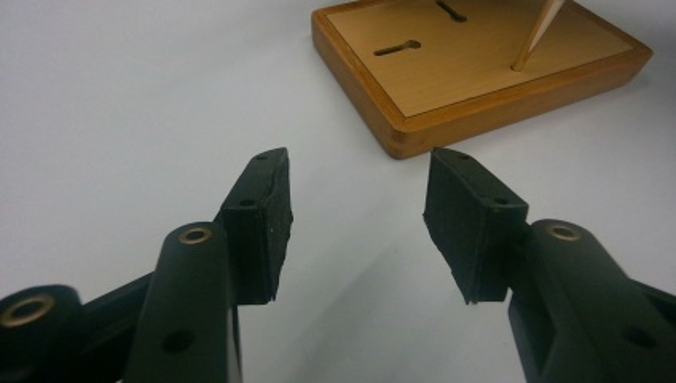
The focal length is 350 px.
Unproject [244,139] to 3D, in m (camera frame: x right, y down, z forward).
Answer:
(-0.051, -0.029, 0.190)

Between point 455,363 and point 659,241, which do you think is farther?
point 659,241

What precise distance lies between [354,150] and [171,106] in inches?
4.48

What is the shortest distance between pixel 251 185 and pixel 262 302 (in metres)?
0.03

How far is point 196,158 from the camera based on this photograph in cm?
18.1

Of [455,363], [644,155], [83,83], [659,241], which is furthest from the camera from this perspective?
[83,83]

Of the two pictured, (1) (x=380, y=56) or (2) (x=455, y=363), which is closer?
(2) (x=455, y=363)

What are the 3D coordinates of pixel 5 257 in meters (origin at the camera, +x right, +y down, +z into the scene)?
(-0.141, 0.028, 0.146)

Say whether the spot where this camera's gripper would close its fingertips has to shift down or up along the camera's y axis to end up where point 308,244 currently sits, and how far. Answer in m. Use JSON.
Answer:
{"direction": "down", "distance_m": 0.028}

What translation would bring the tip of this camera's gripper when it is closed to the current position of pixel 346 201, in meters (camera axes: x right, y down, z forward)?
(-0.001, 0.009, 0.058)

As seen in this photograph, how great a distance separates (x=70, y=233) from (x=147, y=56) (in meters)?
0.14

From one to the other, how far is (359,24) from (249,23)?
0.311 ft

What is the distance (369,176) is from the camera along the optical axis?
0.17m

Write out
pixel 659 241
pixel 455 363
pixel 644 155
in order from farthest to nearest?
pixel 644 155 > pixel 659 241 > pixel 455 363

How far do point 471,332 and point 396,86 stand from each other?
0.12m

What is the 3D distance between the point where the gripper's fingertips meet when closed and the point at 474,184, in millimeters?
36

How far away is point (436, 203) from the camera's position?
0.344ft

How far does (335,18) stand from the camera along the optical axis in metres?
0.22

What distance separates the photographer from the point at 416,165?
7.08 inches

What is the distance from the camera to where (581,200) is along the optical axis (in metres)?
0.17

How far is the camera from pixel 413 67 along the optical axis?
19.4 centimetres

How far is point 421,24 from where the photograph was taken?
0.724ft

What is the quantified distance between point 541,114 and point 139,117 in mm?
236

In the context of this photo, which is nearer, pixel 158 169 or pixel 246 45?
pixel 158 169

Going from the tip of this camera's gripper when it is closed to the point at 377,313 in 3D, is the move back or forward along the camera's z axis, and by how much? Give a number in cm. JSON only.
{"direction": "forward", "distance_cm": 2.7}

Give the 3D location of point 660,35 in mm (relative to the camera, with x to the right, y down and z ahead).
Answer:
(240, -116, 257)

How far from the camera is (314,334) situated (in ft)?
0.42
